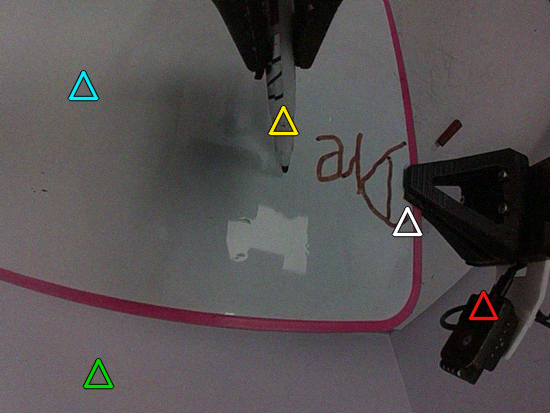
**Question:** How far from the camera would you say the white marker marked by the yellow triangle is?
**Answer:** Close to 10.9 centimetres.

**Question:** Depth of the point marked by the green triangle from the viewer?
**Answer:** Around 35.3 centimetres.

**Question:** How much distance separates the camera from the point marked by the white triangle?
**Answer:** Looks like 15.6 centimetres.

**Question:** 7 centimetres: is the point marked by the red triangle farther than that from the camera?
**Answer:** Yes

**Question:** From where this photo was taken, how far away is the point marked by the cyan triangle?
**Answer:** 13.5 centimetres.

